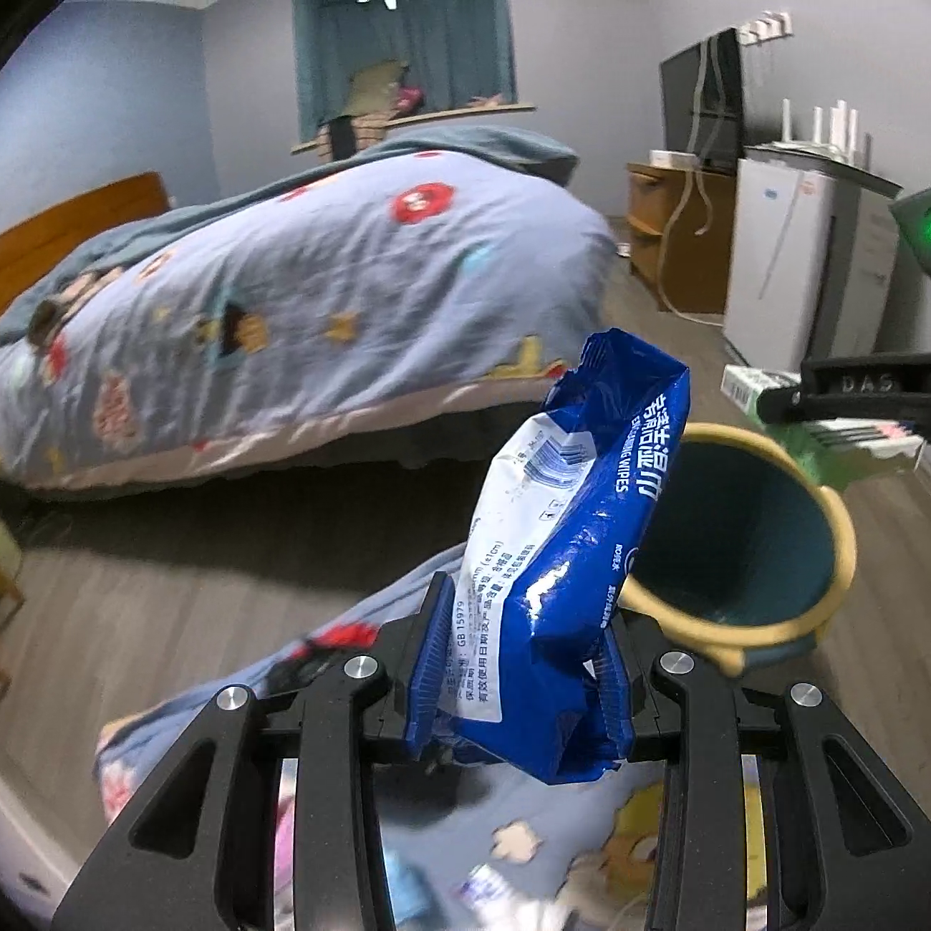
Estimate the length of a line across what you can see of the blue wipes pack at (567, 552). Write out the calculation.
Physical size: about 4.1 cm
Edges: (470, 533), (631, 565)
Apparent size = sqrt((631 - 470)^2 + (565 - 533)^2) = 164 px
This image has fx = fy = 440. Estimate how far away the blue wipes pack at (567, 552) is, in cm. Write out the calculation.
Distance from the camera = focal length * physical size / apparent size = 440 * 4.1 / 164 = 11.0 cm
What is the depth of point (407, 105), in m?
2.29
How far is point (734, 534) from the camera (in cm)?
49.7
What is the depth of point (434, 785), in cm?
23.7
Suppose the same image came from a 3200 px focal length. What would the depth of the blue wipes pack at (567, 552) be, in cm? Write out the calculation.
Distance from the camera = focal length * physical size / apparent size = 3200 * 4.1 / 164 = 80.0 cm
